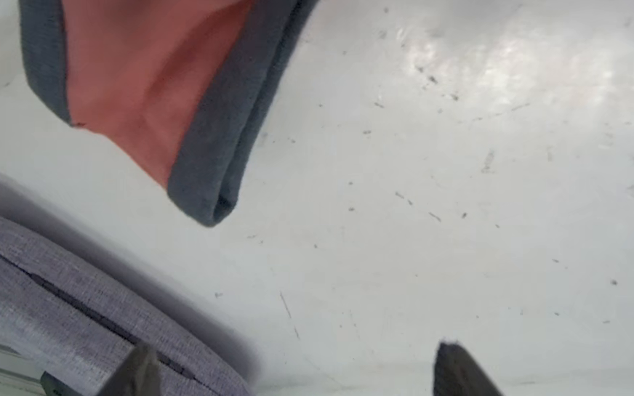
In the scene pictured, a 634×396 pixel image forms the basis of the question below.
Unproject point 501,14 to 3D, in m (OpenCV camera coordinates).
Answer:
(0.045, -0.042, 0.114)

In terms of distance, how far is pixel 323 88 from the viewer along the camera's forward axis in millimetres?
139

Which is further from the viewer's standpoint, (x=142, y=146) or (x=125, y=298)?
(x=125, y=298)

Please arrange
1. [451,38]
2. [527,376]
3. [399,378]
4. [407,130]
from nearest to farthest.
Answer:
[451,38], [407,130], [527,376], [399,378]

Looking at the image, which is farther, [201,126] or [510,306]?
[510,306]

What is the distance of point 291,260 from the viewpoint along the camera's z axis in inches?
7.62

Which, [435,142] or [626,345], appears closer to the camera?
[435,142]

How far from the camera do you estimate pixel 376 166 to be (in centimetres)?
15.4

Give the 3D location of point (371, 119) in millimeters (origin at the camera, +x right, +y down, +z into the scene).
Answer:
(16, -22, 142)

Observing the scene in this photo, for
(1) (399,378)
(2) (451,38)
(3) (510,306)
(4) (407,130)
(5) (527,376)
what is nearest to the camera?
(2) (451,38)

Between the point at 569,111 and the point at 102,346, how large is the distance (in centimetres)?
18.4

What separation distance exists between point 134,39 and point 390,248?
0.11 m

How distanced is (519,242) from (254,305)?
0.11 m

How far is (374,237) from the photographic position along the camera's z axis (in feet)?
0.57

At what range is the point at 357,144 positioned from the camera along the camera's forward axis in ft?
0.49

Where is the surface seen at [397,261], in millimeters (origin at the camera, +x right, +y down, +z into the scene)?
(28, 19, 181)

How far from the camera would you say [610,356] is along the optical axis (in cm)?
18.8

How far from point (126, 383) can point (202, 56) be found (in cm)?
7.1

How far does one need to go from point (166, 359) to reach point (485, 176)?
0.15m

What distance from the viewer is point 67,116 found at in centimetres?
14.5

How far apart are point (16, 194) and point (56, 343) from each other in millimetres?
59

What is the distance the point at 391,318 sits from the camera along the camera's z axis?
0.666ft

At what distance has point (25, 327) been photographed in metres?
0.20
